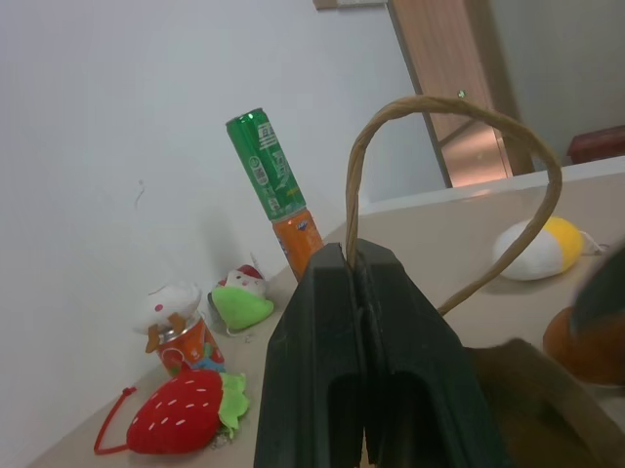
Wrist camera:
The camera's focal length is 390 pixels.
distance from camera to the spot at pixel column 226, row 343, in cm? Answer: 55.3 cm
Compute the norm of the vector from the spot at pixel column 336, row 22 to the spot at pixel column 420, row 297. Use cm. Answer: 105.8 cm
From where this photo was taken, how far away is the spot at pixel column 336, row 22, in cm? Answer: 97.2 cm
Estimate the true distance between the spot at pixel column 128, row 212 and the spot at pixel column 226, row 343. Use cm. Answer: 24.8 cm
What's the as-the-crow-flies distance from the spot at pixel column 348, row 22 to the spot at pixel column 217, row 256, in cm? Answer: 72.8 cm
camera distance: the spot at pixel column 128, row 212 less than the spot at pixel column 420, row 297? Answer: no
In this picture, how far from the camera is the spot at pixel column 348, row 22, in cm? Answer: 100.3 cm
